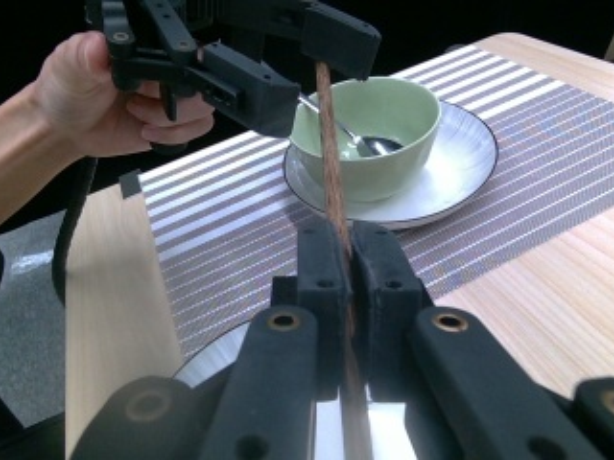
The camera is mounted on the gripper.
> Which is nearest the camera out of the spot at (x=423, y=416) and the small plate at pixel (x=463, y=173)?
The spot at (x=423, y=416).
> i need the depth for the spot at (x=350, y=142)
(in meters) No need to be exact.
0.37 metres.
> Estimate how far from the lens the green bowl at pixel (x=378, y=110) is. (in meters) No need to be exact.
0.38 metres.
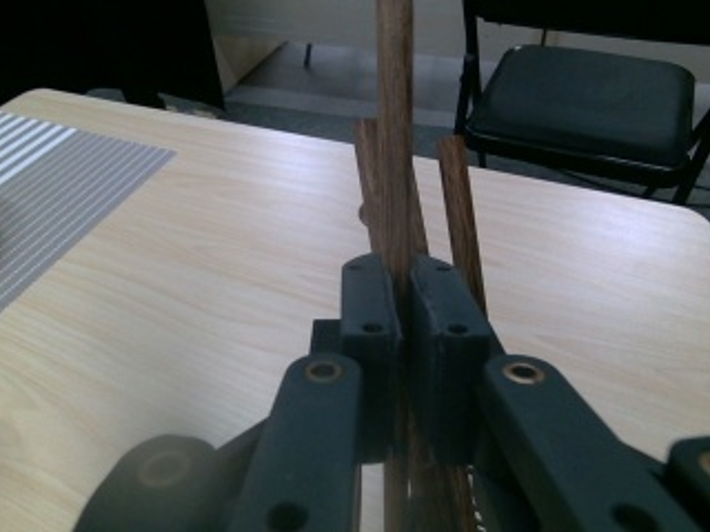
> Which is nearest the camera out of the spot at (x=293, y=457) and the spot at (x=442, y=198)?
The spot at (x=293, y=457).
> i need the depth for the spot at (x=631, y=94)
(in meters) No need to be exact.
0.92 metres.
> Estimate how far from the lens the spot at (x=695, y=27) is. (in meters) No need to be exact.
0.68 metres.
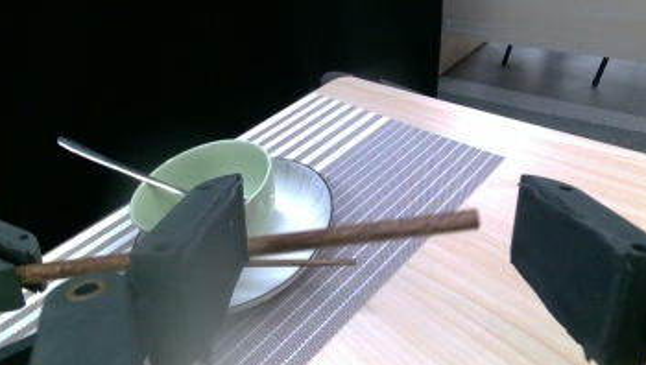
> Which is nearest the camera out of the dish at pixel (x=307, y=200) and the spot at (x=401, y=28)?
The dish at pixel (x=307, y=200).
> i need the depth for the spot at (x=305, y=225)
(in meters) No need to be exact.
0.36 metres.
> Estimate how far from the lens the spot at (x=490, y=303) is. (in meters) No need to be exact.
0.28 metres.
